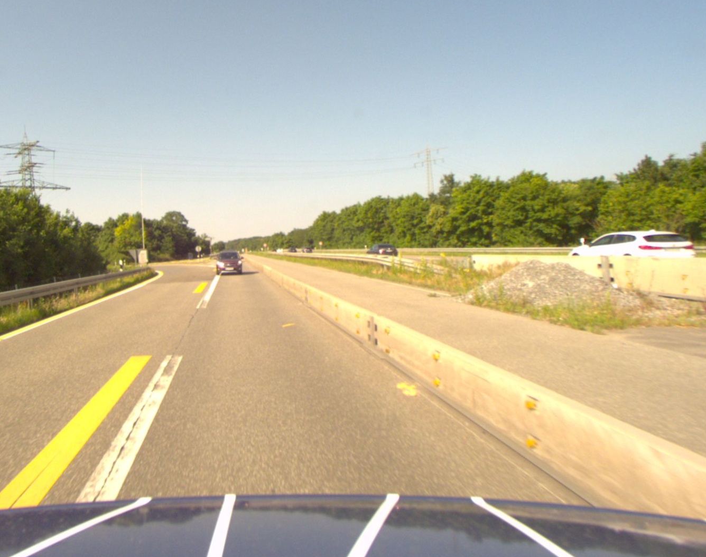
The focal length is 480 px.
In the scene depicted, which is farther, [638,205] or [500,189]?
[500,189]

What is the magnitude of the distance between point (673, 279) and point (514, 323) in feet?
13.5

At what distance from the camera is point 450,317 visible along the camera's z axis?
447 inches

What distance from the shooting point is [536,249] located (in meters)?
39.4

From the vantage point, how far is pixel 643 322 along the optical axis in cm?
1004

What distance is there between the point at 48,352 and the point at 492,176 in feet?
168

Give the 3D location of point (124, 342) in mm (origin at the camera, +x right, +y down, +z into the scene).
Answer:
(-4280, 1221, 8319)

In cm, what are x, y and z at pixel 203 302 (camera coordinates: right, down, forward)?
(-484, 79, 1473)

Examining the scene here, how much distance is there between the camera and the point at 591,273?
14601 millimetres

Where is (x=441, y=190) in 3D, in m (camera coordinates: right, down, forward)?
(9.99, -11.11, 64.27)

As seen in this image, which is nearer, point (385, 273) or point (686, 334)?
point (686, 334)

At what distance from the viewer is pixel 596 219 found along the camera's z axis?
46.1 m

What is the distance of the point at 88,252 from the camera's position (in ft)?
103

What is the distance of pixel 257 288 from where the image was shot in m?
19.4

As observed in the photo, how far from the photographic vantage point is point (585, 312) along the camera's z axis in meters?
10.1

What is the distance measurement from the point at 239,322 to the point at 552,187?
41659 millimetres

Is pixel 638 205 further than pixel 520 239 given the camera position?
No

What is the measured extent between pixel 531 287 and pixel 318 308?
4.89 meters

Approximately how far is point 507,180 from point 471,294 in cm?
4216

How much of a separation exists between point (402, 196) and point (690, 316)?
226 feet

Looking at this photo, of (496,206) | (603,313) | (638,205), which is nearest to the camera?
(603,313)

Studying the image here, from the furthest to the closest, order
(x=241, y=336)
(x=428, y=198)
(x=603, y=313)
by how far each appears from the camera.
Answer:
(x=428, y=198), (x=603, y=313), (x=241, y=336)

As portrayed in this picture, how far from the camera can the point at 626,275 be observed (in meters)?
13.5
